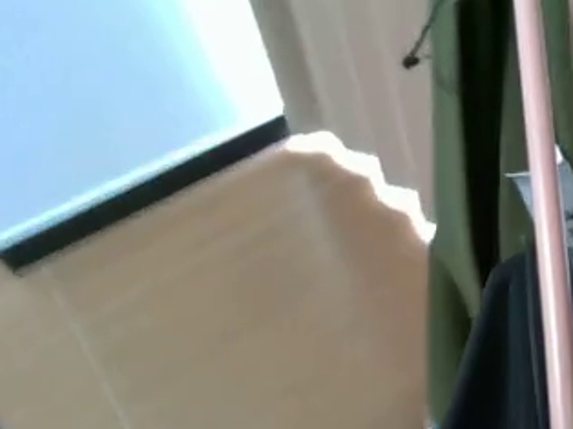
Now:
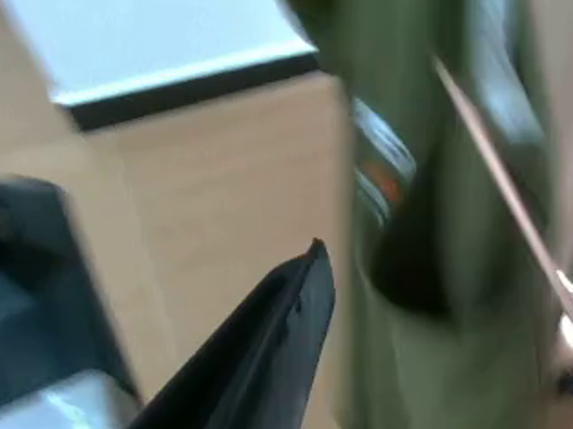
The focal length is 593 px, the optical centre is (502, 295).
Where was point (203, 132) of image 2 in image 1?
[140, 244]
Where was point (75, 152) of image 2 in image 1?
[12, 293]
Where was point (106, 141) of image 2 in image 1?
[44, 274]
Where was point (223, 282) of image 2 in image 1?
[189, 391]
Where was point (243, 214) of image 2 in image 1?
[196, 318]
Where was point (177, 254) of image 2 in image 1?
[138, 374]
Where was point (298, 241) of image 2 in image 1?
[257, 333]
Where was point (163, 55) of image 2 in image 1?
[83, 177]
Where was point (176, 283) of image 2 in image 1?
[142, 405]
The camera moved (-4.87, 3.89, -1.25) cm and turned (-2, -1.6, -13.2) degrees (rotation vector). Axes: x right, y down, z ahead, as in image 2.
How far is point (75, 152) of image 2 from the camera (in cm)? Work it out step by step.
In image 1: (12, 293)
Lens distortion: too large to triangulate
Depth by eye: about 154.8 cm
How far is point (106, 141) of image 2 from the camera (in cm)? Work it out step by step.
In image 1: (44, 274)
Lens distortion: too large to triangulate
Depth by eye: about 157.5 cm
